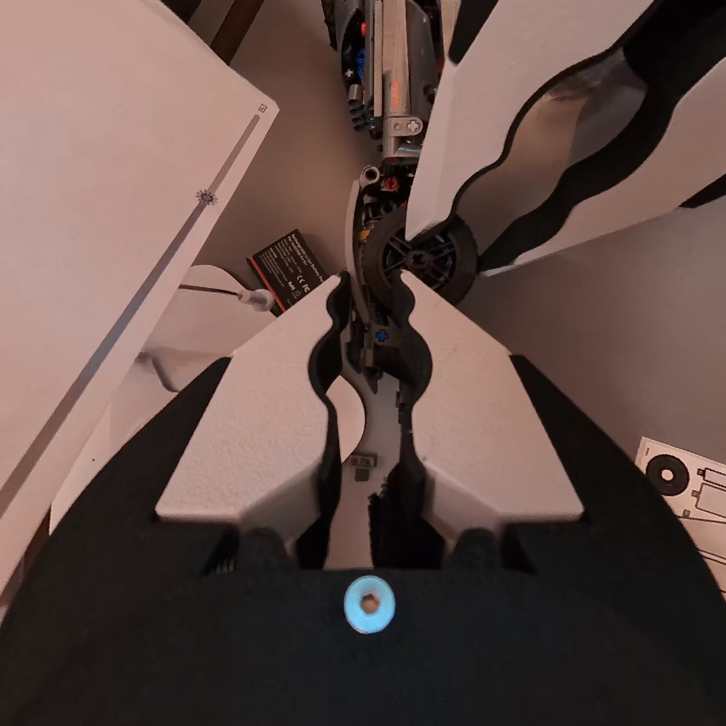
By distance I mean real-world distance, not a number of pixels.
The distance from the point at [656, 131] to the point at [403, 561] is 0.25 meters.
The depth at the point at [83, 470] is 0.29 meters.
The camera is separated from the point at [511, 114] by 0.09 meters.
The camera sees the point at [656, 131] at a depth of 0.09 meters.
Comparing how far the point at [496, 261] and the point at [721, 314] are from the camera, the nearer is the point at [496, 261].
